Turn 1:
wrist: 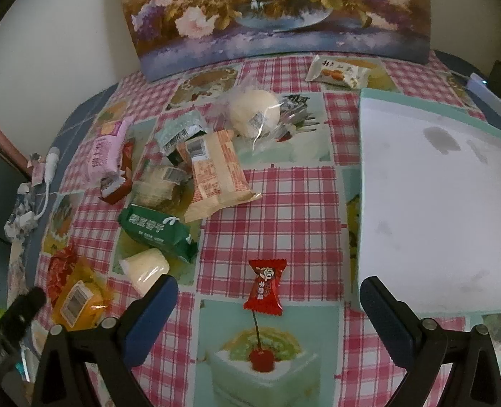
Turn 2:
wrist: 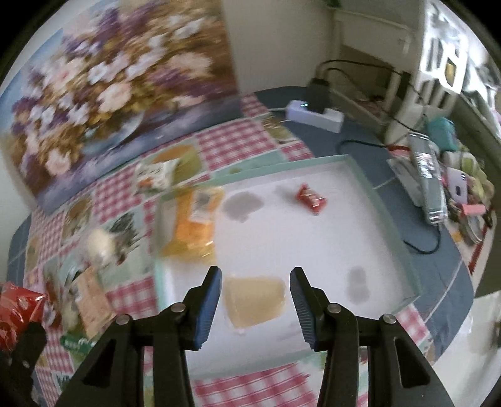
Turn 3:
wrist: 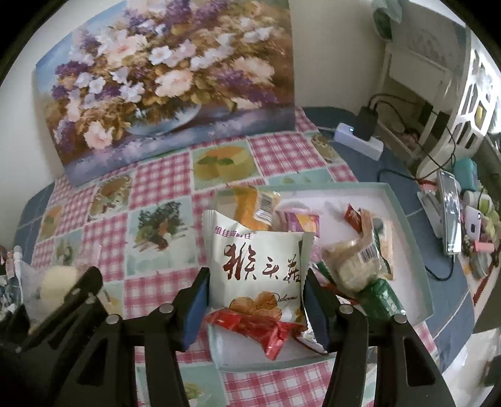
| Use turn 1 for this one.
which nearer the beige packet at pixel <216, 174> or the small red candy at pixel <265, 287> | The small red candy. |
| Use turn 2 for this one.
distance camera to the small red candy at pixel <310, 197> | 24.2 centimeters. |
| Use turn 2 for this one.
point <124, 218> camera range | 26.6 centimeters. |
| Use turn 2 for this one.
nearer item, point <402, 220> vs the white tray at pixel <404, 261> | The white tray at pixel <404, 261>. |
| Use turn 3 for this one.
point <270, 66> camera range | 29.0 centimeters. |
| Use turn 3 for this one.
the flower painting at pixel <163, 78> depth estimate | 26.1 centimeters. |
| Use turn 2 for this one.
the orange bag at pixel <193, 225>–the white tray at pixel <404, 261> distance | 25.9 centimeters. |
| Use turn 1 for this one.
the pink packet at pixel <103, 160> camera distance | 21.7 centimeters. |
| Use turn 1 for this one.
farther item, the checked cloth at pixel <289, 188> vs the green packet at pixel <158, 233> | The checked cloth. |
